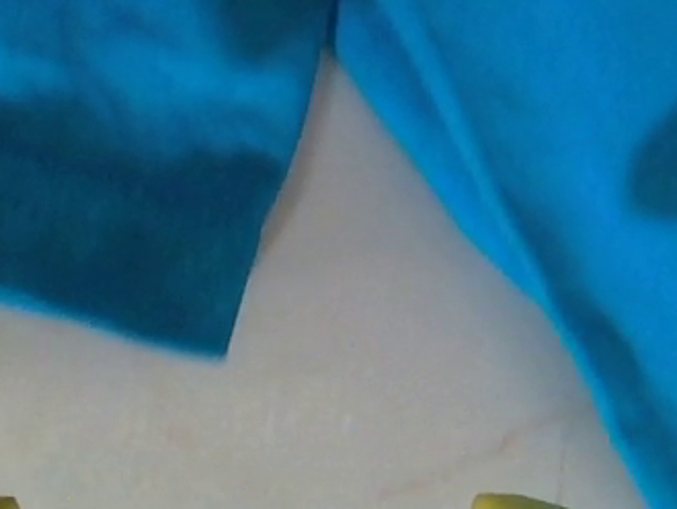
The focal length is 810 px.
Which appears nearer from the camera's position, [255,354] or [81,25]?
[81,25]

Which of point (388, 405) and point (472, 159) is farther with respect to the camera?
point (388, 405)

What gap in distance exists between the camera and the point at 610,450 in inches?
6.12

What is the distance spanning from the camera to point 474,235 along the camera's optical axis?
4.91 inches

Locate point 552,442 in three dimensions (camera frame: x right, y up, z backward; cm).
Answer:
(3.7, -3.3, -15.0)

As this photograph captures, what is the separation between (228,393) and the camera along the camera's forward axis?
0.407ft

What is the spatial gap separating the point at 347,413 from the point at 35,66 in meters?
0.072

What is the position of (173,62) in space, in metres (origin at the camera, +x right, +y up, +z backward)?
(-0.021, 0.025, -0.102)

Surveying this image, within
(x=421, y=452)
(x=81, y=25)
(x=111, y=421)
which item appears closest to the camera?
(x=81, y=25)

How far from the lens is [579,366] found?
5.21 inches

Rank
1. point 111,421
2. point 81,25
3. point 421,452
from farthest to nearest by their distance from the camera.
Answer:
1. point 421,452
2. point 111,421
3. point 81,25

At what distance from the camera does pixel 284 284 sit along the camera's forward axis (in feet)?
0.399

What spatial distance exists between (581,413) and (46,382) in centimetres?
9.3

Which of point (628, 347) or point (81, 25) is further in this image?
point (628, 347)

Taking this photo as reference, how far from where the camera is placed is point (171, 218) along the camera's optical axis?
108 mm

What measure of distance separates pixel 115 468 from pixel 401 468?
48 mm

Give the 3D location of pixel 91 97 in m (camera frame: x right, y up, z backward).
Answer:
(-0.032, 0.020, -0.100)

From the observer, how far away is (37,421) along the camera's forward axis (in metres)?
0.114

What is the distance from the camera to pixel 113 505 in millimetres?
123

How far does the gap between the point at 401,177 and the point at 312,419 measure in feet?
0.135

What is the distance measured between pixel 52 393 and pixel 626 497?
0.109m

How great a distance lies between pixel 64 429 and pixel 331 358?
1.66 inches

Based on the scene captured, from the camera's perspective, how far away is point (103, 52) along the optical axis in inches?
3.91
